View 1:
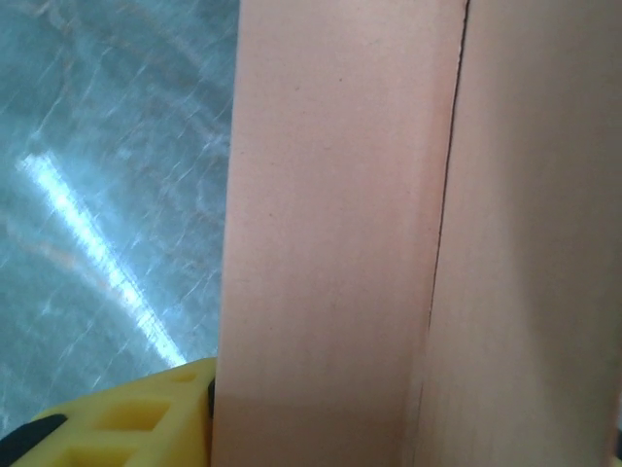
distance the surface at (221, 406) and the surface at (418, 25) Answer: ~3.0 inches
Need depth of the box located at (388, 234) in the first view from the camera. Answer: ~2.6 inches
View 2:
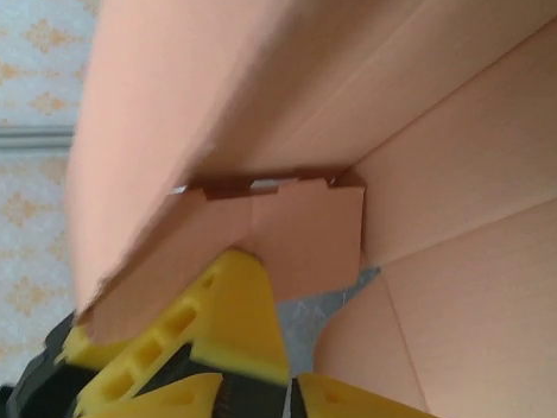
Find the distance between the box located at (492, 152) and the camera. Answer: ~5.7 inches
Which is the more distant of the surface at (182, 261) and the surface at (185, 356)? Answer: The surface at (182, 261)
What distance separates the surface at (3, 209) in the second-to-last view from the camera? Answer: ~6.7 inches
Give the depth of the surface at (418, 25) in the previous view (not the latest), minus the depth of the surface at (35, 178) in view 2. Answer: -26.7 inches
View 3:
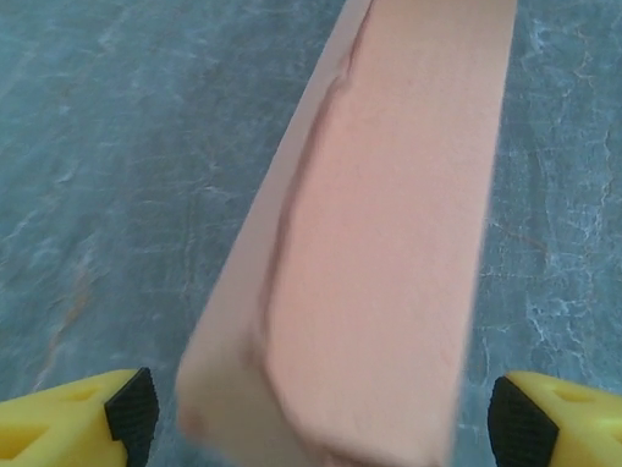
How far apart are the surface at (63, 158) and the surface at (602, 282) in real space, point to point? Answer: ~9.8 inches
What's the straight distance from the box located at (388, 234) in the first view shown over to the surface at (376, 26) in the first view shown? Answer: ~1.4 inches
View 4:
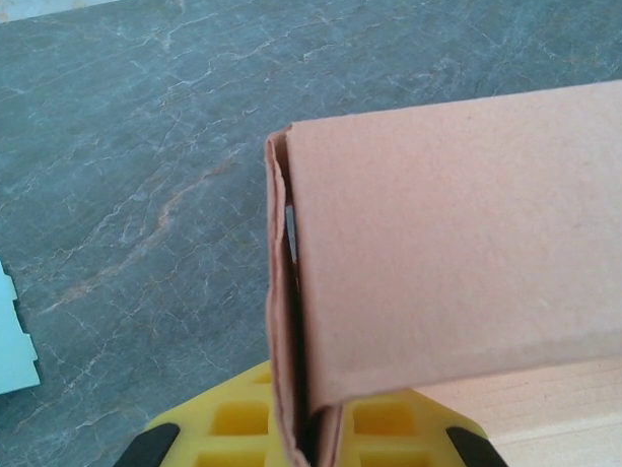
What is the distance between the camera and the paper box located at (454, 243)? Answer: ~2.5 inches
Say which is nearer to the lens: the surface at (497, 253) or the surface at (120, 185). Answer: The surface at (497, 253)
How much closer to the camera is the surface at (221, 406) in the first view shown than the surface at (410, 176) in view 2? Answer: 4.1 inches
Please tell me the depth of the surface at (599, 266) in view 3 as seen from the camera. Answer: ~7.8 inches
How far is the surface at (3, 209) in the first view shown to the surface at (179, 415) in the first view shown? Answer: ~6.4 inches
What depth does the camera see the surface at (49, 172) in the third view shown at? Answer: ~9.0 inches
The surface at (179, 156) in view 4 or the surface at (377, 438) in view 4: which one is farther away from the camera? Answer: The surface at (179, 156) in view 4
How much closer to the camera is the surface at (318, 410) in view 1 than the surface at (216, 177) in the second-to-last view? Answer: 6.1 inches
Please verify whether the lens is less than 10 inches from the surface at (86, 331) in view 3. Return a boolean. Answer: True
